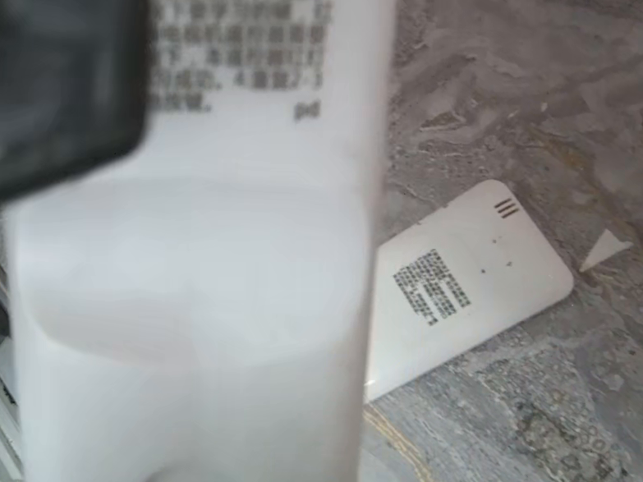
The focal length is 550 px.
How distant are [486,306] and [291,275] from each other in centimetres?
19.7

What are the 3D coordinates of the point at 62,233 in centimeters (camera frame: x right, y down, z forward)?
(-3.0, -0.1, 5.8)

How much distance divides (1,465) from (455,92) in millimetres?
327

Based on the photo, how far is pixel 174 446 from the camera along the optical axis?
0.215ft

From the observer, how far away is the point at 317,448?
7.1 cm

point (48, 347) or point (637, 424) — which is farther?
point (637, 424)

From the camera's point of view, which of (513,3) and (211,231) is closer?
(211,231)

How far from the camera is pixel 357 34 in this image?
0.063 metres

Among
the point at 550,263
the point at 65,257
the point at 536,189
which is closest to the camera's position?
the point at 65,257

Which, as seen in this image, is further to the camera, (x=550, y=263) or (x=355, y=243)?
(x=550, y=263)

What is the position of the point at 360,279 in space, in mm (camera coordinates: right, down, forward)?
(4, 4, 69)

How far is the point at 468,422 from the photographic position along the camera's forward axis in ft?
0.860

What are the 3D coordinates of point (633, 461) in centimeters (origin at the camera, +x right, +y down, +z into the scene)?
(11.3, 7.8, 24.9)

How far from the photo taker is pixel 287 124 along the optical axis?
0.062 metres

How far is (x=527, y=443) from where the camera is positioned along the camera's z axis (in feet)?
0.842

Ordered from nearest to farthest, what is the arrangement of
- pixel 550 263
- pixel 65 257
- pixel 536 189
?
pixel 65 257, pixel 550 263, pixel 536 189

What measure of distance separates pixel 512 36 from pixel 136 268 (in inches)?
10.18

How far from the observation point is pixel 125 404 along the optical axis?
63mm

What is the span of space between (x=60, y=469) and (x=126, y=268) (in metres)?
0.026

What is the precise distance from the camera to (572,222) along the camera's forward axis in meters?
0.264

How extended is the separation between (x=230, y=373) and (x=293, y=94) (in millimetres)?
31

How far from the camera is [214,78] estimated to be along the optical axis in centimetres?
5.8
